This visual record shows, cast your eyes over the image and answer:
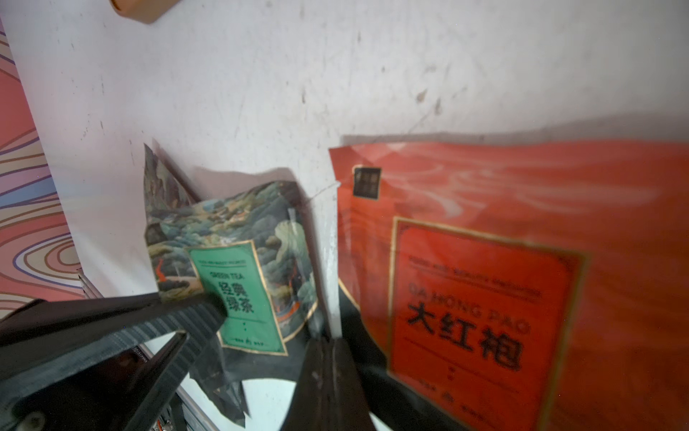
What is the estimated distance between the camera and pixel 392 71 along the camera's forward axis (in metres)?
0.061

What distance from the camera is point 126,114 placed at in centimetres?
16.3

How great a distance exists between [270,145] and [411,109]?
5.4 centimetres

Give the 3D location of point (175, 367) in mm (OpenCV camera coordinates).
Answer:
(-72, 65, 110)

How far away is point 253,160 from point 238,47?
0.126ft

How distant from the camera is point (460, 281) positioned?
0.060m

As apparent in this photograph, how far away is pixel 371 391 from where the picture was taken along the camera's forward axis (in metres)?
0.084

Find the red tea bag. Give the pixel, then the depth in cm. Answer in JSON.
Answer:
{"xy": [484, 298], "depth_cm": 5.7}

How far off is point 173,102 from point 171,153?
2.8 centimetres

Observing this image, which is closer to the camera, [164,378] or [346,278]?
[346,278]

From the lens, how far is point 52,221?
0.440m

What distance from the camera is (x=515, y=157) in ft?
0.155

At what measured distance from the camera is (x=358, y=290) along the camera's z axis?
80mm

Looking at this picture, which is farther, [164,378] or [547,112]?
[164,378]

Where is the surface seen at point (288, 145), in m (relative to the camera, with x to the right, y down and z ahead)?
(-0.016, -0.023, 0.087)

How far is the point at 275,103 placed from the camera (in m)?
0.085

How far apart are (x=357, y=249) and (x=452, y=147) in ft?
0.125

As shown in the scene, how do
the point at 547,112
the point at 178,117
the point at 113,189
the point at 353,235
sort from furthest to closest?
the point at 113,189 → the point at 178,117 → the point at 353,235 → the point at 547,112
